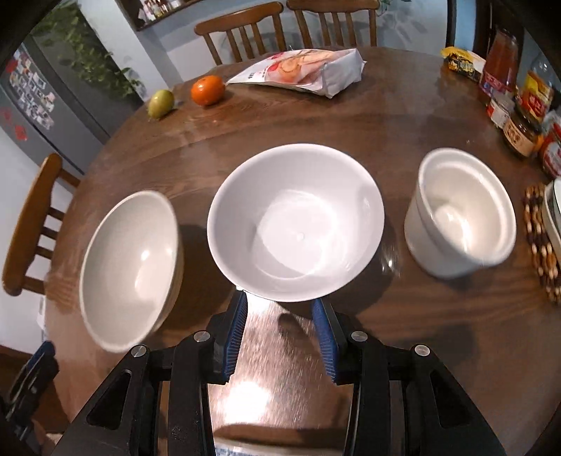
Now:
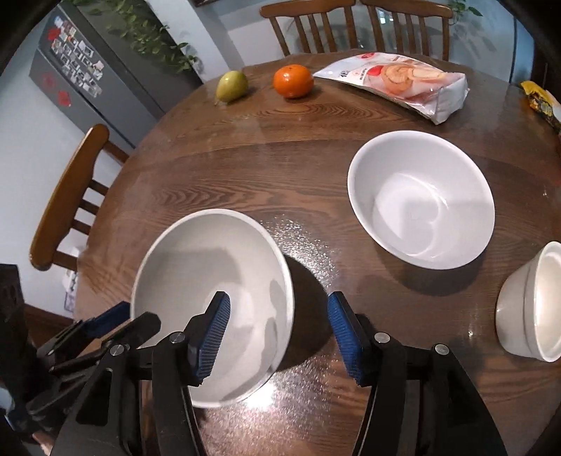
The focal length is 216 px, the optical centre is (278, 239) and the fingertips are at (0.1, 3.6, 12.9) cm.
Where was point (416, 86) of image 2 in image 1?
[304, 69]
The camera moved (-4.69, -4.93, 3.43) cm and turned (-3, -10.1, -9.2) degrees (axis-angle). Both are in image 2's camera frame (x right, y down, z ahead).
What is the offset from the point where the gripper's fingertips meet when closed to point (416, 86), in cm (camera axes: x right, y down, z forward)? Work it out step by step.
Same point in image 1: (304, 69)
Lens distortion: too large to triangulate
Estimated depth ≈ 15.6 cm
Right of the camera ≈ 15.2 cm
Down from the camera ≈ -16.9 cm
Offset = (right, down, depth) − fingertips = (15.2, -16.9, 15.6) − (0.1, 3.6, 12.9) = (15.1, -20.5, 2.7) cm
Between the fingers? no
